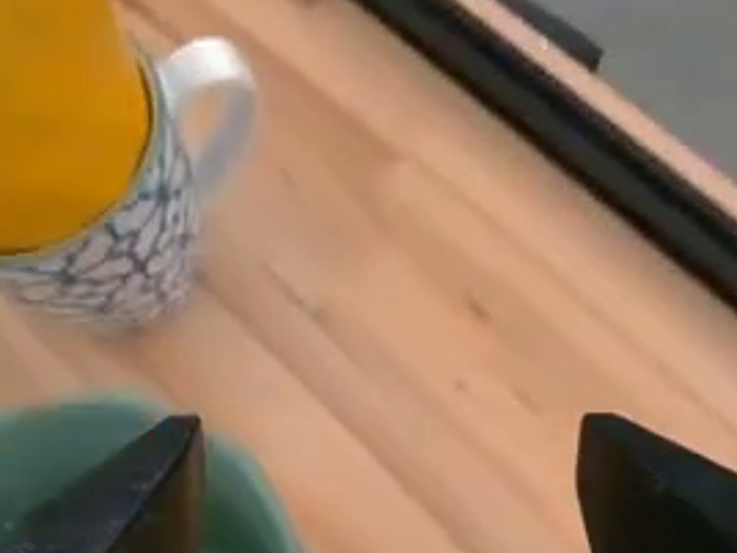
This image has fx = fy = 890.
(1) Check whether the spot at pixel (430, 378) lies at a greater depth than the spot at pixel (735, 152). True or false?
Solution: False.
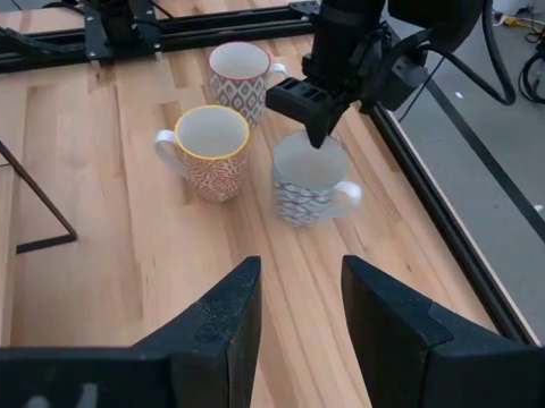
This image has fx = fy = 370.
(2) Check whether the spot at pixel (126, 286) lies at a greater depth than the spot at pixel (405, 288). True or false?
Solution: True.
